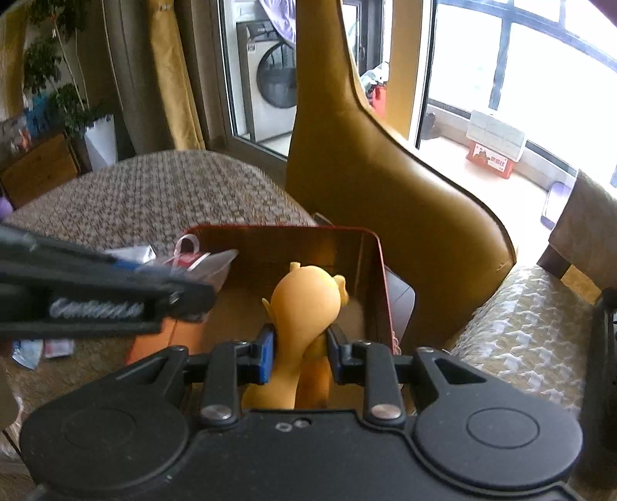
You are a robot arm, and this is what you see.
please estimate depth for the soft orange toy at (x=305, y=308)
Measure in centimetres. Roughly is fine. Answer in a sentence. The estimated depth of the soft orange toy at (x=305, y=308) from the camera is 13 cm.
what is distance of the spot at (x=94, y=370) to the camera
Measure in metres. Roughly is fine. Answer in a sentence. From where the picture was taken, the spot at (x=94, y=370) is about 0.22 m away.
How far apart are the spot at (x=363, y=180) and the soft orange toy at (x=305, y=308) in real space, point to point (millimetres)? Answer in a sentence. The estimated distance from the soft orange toy at (x=305, y=308) to the spot at (x=363, y=180) is 503 mm.
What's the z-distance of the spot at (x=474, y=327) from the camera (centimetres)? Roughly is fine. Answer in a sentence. The range from the camera to the spot at (x=474, y=327) is 36 cm.
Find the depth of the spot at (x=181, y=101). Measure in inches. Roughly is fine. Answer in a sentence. Seen from the camera, the spot at (x=181, y=101) lies at a depth of 51 in.
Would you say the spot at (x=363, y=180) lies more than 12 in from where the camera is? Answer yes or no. Yes.
